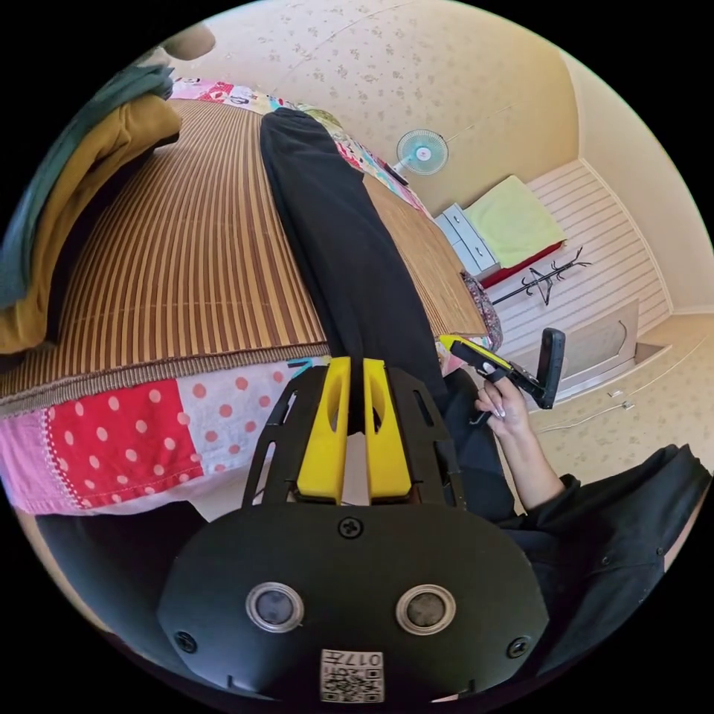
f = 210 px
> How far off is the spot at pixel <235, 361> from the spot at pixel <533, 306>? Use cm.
Close to 294.2 centimeters.
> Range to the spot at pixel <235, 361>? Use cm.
Looks like 14.9 centimeters.
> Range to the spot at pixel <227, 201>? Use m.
About 0.183 meters from the camera.
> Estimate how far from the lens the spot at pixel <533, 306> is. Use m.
It's roughly 1.964 meters from the lens.
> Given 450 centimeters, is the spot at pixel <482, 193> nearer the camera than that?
Yes
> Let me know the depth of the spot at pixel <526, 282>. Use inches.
Estimated at 74.2 inches.
